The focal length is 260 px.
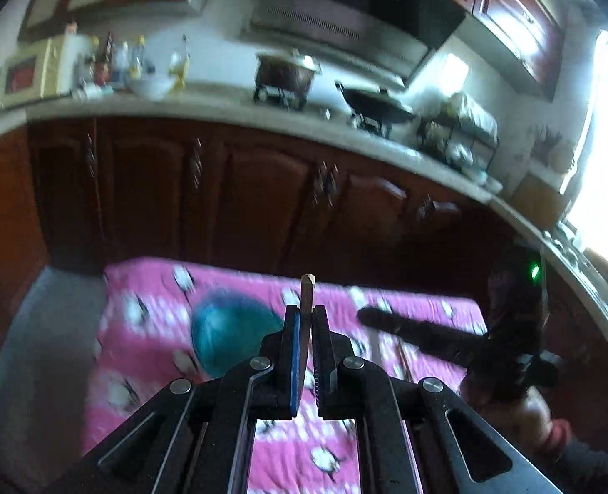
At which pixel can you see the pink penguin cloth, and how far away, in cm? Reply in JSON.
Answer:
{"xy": [149, 356], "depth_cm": 30.3}

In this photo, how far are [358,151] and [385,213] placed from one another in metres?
0.28

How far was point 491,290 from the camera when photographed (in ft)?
0.61

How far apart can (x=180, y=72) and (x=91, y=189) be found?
1.891ft

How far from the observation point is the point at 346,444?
28.5 centimetres

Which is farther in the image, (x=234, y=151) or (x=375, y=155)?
(x=375, y=155)

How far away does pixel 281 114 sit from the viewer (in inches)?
26.09

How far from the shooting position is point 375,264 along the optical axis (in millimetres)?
1075

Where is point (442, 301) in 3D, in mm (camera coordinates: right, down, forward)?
(333, 130, 545)

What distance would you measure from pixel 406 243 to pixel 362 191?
34.1 centimetres

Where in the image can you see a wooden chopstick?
[308, 287]

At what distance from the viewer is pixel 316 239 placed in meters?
0.94

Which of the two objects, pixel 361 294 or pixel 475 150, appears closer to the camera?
pixel 361 294

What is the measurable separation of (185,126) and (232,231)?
1.289ft

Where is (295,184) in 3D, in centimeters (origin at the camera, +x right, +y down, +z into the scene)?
(-2.8, -19.8, 80.5)

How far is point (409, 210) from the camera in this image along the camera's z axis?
0.93m

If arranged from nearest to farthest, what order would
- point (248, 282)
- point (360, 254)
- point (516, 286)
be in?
point (516, 286) < point (248, 282) < point (360, 254)

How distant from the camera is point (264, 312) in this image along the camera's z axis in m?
0.31

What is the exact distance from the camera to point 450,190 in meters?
0.90

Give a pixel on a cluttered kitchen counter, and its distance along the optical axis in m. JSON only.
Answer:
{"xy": [224, 106], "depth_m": 0.607}
